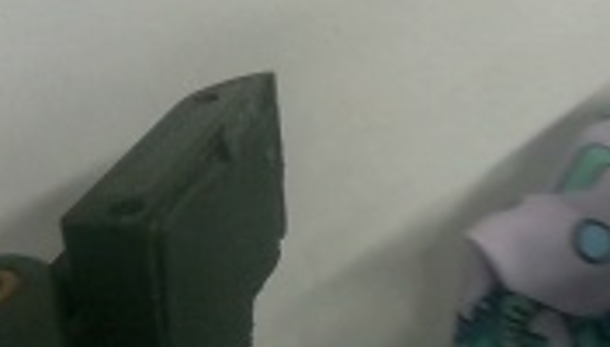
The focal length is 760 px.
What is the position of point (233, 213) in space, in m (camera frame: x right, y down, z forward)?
(-0.007, 0.004, 0.085)

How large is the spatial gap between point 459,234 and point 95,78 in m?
0.068

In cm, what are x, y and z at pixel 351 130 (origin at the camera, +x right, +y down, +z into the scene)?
(0.9, -0.8, 14.0)

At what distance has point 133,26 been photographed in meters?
0.142

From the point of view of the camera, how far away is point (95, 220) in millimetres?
70

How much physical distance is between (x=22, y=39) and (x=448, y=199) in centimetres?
7.7

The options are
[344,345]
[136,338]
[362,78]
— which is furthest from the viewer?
[362,78]

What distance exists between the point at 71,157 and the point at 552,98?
3.58 inches

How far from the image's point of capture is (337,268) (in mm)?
129

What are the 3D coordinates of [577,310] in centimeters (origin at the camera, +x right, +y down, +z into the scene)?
(4.7, 2.4, 12.6)

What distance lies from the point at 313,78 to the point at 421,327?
5.0 centimetres

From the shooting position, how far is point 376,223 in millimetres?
133

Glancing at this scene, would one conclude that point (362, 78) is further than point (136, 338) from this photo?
Yes

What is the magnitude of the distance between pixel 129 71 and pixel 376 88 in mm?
44

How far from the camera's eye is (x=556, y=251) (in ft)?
0.419

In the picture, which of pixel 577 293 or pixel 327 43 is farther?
pixel 327 43

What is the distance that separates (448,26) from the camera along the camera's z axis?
0.154 m

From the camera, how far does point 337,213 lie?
5.24 inches

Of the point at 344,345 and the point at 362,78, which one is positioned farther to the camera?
the point at 362,78

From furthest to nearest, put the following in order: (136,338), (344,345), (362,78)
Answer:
(362,78) > (344,345) > (136,338)

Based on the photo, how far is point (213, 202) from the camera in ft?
0.262

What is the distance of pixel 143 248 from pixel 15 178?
0.217ft

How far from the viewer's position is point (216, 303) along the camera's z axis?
0.080 metres
